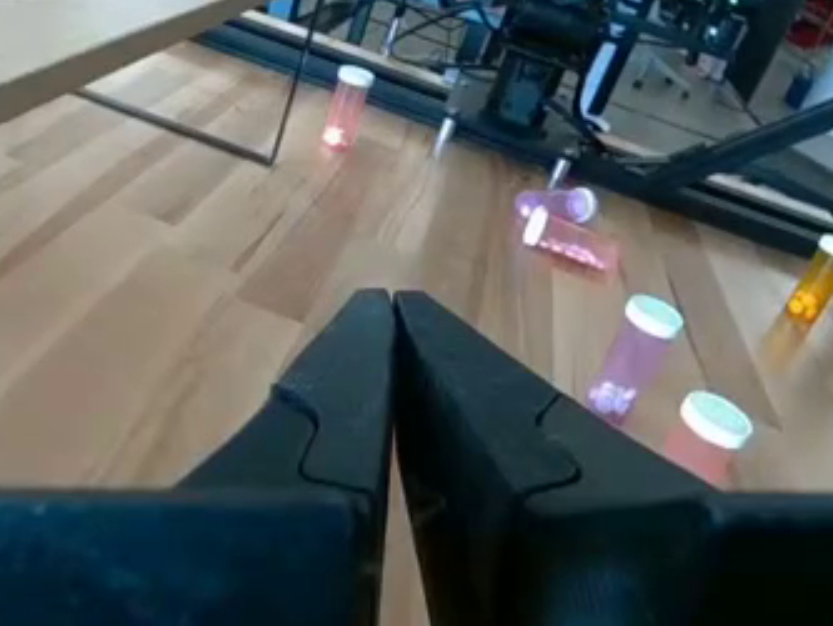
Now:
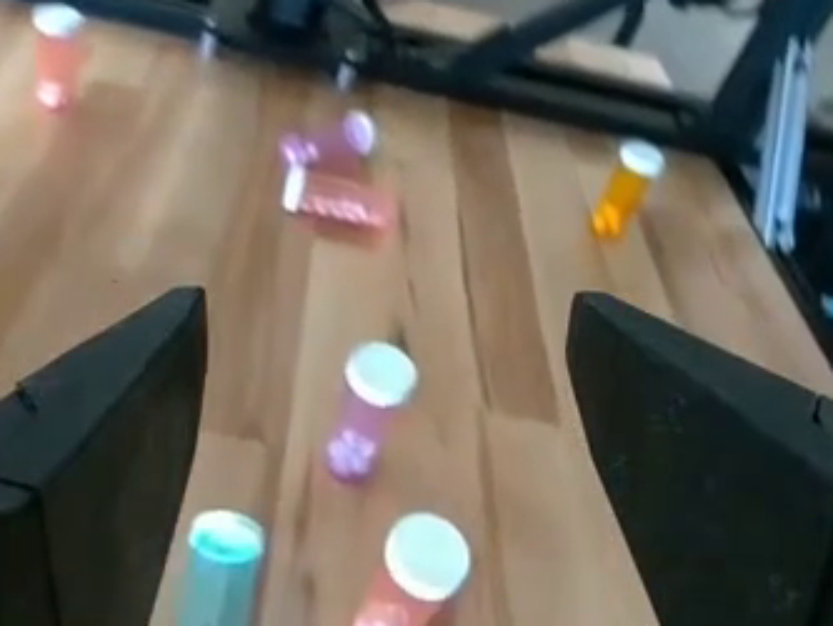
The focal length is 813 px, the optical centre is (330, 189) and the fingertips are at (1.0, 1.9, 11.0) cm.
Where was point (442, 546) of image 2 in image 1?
[728, 414]
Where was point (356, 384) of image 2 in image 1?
[635, 317]
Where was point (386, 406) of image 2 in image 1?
[661, 338]
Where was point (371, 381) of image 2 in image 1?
[649, 314]
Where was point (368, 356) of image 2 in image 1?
[643, 303]
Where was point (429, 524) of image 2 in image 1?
[713, 399]
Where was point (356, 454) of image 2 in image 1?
[617, 396]
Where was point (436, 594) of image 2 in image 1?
[729, 443]
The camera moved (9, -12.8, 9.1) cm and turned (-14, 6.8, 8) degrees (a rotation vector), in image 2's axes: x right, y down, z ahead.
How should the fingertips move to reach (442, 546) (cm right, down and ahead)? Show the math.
Match in image 1: (728, 414)
Lens distortion: small
With the camera's turn undone = (728, 414) rotated by (14, -6.8, -8) degrees = (617, 158)
Shift in y = 158 − 546 = -388 px
Pixels from centre = 158 − 189 = -31 px
Depth = (focal length × move down − pixels from centre × move ahead) ÷ shift = (813 × (-12.8) − (-31) × 9.1) ÷ (-388) = (-10406.4 − (-282.1)) ÷ (-388) = -10124.3 ÷ (-388) = 26.1 cm
Right of the camera = (x − centre x) × depth ÷ focal length = (442 − 330) × 26.1 ÷ 813 = 3.6 cm
Down from the camera = (y − centre y) × depth ÷ focal length = (546 − 189) × 26.1 ÷ 813 = 11.5 cm
From the fingertips = (right, down, depth) − fingertips = (3.6, 11.5, 26.1) − (1.0, 1.9, 11.0) = (2.6, 9.6, 15.1) cm
Is that point where the fingertips would close? no
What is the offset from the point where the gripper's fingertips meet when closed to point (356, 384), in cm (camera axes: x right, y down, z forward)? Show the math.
Match in image 1: (635, 317)
Lens distortion: small
With the camera's turn undone = (635, 317) rotated by (14, -6.8, -8) degrees = (529, 81)
Shift in y = 81 − 384 = -303 px
Pixels from centre = 81 − 189 = -108 px
Depth = (focal length × move down − pixels from centre × move ahead) ÷ shift = (813 × (-12.8) − (-108) × 9.1) ÷ (-303) = (-10406.4 − (-982.8)) ÷ (-303) = -9423.6 ÷ (-303) = 31.1 cm
Right of the camera = (x − centre x) × depth ÷ focal length = (356 − 330) × 31.1 ÷ 813 = 1.0 cm
Down from the camera = (y − centre y) × depth ÷ focal length = (384 − 189) × 31.1 ÷ 813 = 7.5 cm
From the fingertips = (right, down, depth) − fingertips = (1.0, 7.5, 31.1) − (1.0, 1.9, 11.0) = (0.0, 5.6, 20.1) cm
Is that point where the fingertips would close? no
